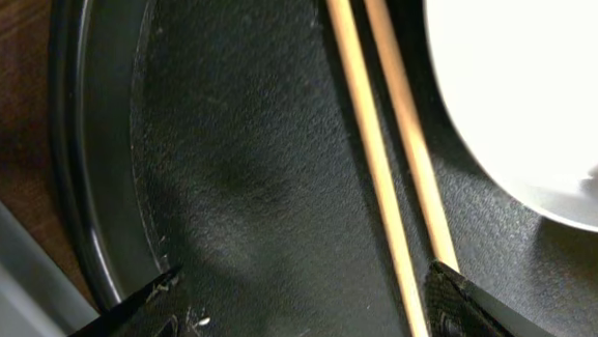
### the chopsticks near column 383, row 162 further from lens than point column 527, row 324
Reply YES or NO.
YES

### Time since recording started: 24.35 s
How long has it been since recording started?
It has been 24.35 seconds since recording started.

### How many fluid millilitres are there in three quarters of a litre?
There are 750 millilitres in three quarters of a litre.

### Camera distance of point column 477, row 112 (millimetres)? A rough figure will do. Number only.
118

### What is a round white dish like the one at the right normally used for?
It is normally used for holding or serving food.

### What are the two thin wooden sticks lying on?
They are lying on a black tray-like surface with a raised rim.

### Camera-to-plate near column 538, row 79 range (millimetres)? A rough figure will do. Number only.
119

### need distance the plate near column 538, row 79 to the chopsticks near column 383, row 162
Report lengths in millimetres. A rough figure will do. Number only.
64

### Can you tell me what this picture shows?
It is a close-up of two pale wooden sticks like chopsticks beside a white dish on a black tray, with part of a brown surface and a grey object at the left and dark gripper tips at the bottom.

